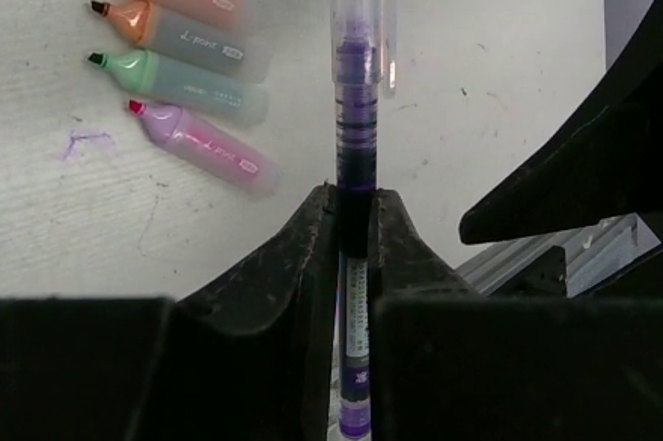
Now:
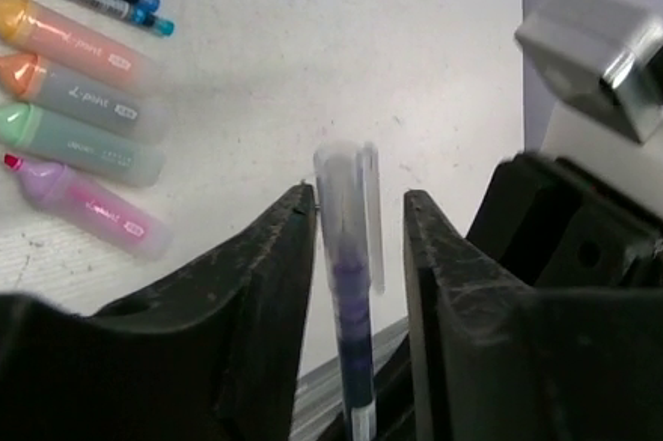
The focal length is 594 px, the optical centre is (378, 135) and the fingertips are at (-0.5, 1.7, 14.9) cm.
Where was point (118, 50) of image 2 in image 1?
out of view
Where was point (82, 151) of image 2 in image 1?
[196, 93]
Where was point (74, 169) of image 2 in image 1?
[191, 111]
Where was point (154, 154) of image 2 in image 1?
[260, 92]
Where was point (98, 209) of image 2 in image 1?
[216, 149]
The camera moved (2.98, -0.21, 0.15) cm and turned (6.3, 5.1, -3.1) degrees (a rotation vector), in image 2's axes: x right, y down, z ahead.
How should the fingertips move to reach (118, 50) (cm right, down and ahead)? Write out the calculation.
Same point in image 1: out of view, so can't triangulate
Depth ≈ 32.1 cm
Right of the camera = (x − centre x) × depth / focal length = (118 − 378) × 32.1 / 594 = -14.1 cm
Down from the camera = (y − centre y) × depth / focal length = (50 − 135) × 32.1 / 594 = -4.6 cm
From the fingertips = (right, down, depth) − fingertips = (-14.1, -4.6, 32.1) − (-0.5, 1.7, 14.9) = (-13.6, -6.3, 17.2) cm
If I closed now, would that point be between the fingertips? no
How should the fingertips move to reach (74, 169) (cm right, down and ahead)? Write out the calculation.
Same point in image 1: (191, 111)
Lens distortion: small
With the camera's turn undone = (191, 111) rotated by (-6.3, -5.1, 3.1) degrees = (131, 165)
Parallax in x = 131 − 74 = 57 px
Pixels from centre = 131 − 378 = -247 px
Depth = (focal length × move right − pixels from centre × move ahead) / parallax = (594 × 2.98 − (-247) × 0.15) / 57 = (1770.12 − (-37.05)) / 57 = 1807.17 / 57 = 31.7 cm
Right of the camera ≈ -16.4 cm
Down from the camera ≈ 1.9 cm
From the fingertips = (right, down, depth) − fingertips = (-16.4, 1.9, 31.7) − (-0.5, 1.7, 14.9) = (-15.9, 0.2, 16.8) cm
If I closed now, would that point be between the fingertips? no
